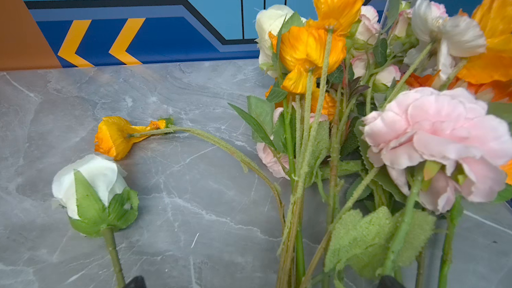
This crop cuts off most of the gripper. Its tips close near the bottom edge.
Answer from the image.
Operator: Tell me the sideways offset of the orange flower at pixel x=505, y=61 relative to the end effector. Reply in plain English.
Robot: Looks like 18.8 cm right.
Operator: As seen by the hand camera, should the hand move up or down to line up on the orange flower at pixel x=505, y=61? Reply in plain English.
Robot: Shift up.
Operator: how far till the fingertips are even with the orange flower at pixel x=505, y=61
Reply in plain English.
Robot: The orange flower at pixel x=505, y=61 is 12.4 cm ahead.
